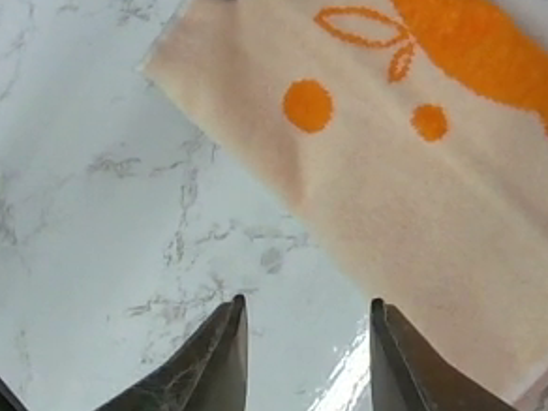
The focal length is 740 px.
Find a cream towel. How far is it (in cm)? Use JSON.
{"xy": [488, 197], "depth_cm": 31.2}
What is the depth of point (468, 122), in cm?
32.0
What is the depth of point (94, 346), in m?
0.422
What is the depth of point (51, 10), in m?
0.472
